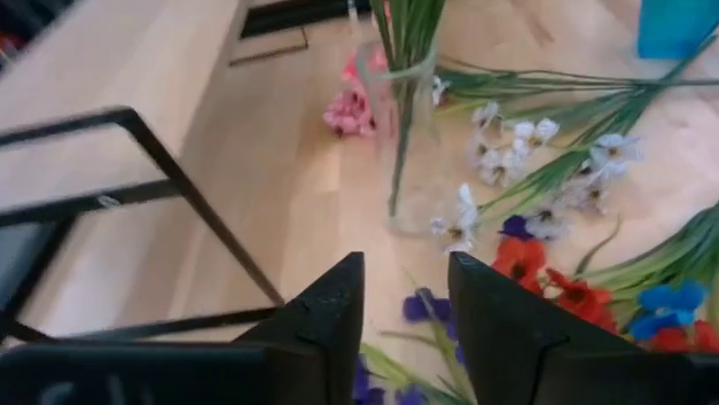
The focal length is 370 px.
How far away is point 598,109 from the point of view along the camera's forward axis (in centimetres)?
33.8

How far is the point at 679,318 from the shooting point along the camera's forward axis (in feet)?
0.58

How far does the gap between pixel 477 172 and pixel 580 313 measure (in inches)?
6.53

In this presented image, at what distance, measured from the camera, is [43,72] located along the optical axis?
0.28 m

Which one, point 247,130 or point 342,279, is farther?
point 247,130

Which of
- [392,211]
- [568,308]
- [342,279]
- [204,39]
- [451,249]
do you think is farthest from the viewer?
[392,211]

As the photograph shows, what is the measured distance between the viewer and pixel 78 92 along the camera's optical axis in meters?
0.25

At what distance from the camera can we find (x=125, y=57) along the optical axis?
27.0 cm

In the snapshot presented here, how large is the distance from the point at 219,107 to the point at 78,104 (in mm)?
255

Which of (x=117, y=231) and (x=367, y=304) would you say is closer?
(x=367, y=304)

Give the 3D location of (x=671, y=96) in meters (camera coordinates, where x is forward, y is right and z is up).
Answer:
(0.338, 0.288, 0.097)

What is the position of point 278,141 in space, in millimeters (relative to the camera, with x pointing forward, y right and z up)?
(413, -90, 67)

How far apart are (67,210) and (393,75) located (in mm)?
176

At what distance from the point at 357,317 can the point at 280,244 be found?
0.24 m

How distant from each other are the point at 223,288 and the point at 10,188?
15.3 cm

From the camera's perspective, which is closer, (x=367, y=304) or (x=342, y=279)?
(x=342, y=279)

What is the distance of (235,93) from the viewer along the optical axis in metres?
0.50

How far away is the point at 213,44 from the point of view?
256mm

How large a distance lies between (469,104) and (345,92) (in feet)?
0.43

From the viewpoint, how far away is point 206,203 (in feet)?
0.61

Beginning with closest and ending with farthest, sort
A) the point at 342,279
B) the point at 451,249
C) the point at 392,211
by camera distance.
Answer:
the point at 342,279, the point at 451,249, the point at 392,211

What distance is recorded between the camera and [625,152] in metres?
0.27

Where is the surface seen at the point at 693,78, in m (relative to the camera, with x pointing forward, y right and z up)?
(0.347, 0.315, 0.117)
